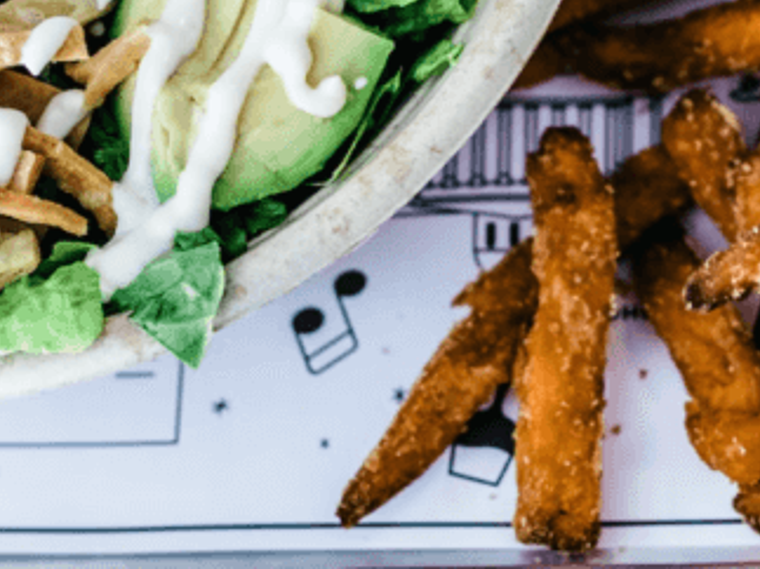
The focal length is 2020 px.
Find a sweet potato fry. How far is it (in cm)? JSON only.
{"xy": [563, 344], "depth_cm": 40.0}
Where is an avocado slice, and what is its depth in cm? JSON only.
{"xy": [267, 104], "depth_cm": 37.7}
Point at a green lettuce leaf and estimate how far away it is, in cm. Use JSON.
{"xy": [43, 313], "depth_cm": 37.2}
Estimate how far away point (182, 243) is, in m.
0.38
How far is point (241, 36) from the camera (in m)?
0.38
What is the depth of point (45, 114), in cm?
38.4
